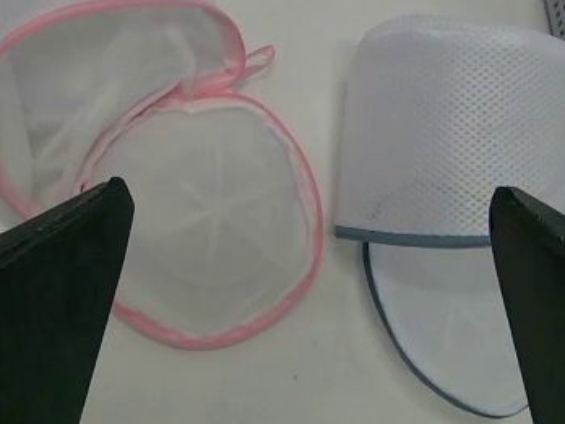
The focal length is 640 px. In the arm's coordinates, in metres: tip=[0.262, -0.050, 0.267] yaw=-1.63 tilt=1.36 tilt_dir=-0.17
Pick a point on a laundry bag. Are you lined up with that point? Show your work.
Laundry bag: at (78, 39)
Going straight down, the gripper lands at: (117, 326)
Gap right in the image ≈ -0.052 m
Gap up in the image ≈ 0.148 m
Image right, in the arm's axes = (cos(yaw), sin(yaw)) = (cos(-1.63), sin(-1.63)) = (-0.059, -0.998)
Image up, in the arm's axes = (-sin(yaw), cos(yaw)) = (0.998, -0.059)
Move = gap right · image right + gap up · image up = -0.052 · (-0.059, -0.998) + 0.148 · (0.998, -0.059) = (0.151, 0.043) m
Goal = tip + move = (0.262, -0.050) + (0.151, 0.043) = (0.413, -0.007) m
Distance to move = √(0.151² + 0.043²) = 0.157 m
Lined up (within 0.02 m)? 0.157 ≥ 0.02, so no
